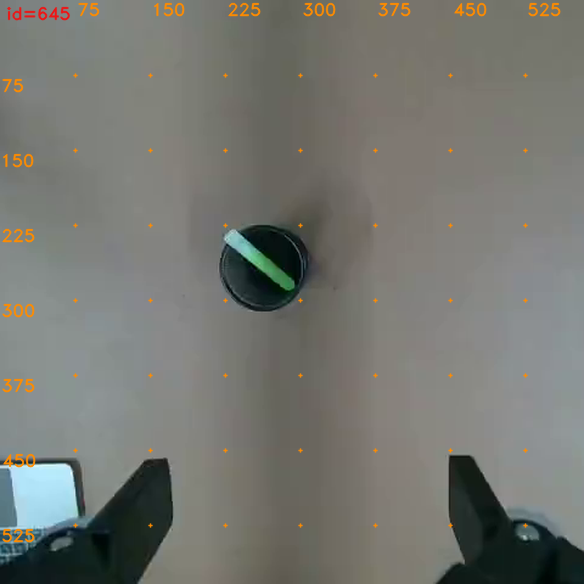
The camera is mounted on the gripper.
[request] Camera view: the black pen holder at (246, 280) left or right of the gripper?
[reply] Left.
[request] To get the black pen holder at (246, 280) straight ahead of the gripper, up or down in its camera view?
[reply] Up.
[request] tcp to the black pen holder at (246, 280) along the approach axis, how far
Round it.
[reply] Approx. 34 centimetres.
